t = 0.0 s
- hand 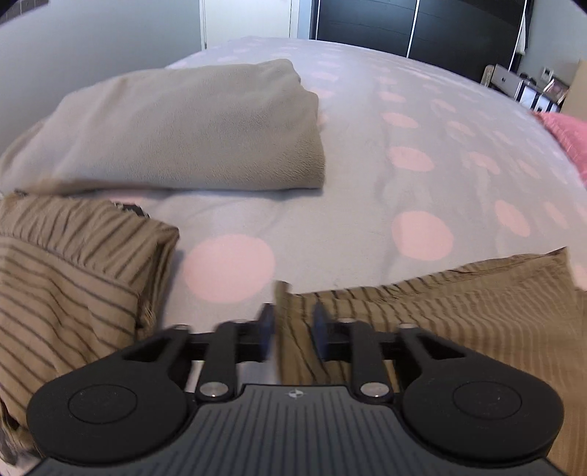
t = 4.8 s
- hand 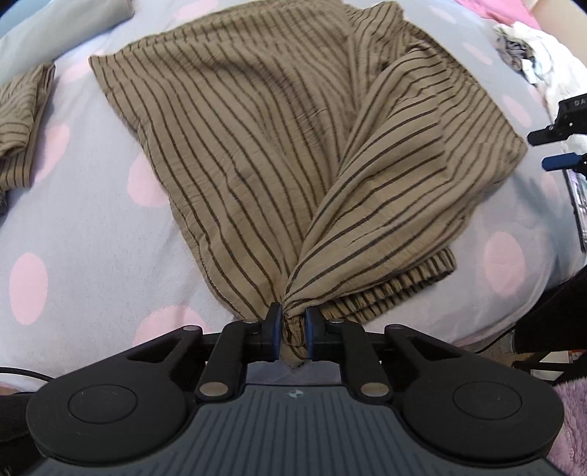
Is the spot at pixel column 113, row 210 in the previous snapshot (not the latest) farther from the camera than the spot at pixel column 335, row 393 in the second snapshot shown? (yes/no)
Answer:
Yes
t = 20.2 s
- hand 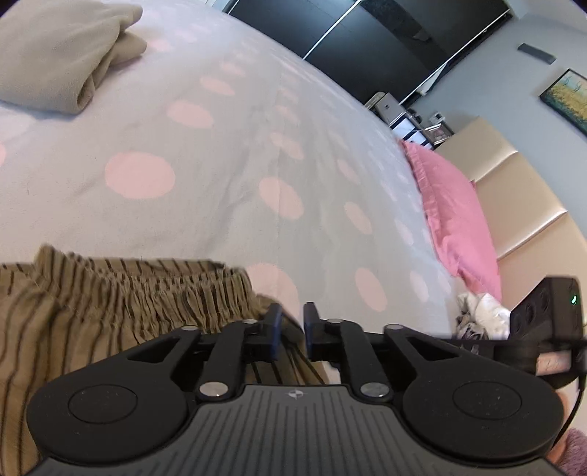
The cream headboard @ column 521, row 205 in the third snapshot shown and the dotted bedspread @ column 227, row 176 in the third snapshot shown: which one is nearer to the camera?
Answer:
dotted bedspread
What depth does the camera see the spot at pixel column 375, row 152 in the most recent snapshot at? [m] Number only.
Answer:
0.859
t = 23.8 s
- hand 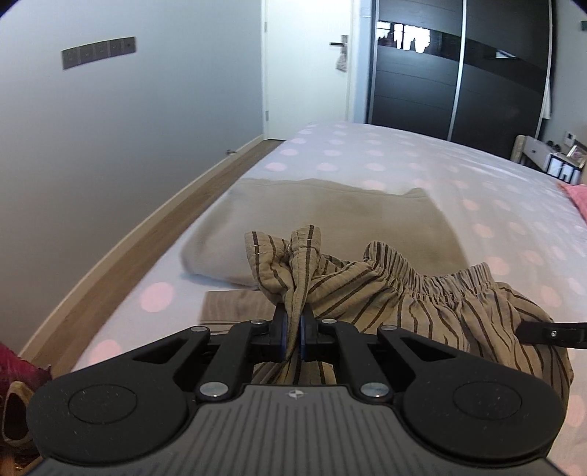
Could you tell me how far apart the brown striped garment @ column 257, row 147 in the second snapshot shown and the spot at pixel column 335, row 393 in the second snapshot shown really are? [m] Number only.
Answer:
0.204
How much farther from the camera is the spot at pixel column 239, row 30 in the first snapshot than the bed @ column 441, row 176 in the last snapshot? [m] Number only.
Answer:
0.700
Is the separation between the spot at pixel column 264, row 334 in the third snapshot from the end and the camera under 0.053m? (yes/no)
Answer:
No
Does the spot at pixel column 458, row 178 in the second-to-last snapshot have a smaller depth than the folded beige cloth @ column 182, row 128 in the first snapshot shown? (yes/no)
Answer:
No
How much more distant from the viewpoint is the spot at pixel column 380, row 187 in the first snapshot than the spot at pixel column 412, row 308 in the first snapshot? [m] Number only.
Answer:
0.127
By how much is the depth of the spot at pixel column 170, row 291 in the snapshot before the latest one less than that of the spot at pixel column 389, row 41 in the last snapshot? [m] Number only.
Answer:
1.492
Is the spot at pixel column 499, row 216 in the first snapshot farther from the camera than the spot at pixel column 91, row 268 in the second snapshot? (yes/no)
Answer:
Yes
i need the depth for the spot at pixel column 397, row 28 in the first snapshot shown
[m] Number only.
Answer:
1.450
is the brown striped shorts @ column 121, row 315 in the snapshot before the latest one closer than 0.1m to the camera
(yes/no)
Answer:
No
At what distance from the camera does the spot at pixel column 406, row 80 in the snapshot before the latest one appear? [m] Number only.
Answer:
1.869
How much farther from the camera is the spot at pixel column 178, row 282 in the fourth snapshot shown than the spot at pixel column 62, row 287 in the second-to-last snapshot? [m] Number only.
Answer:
0.342
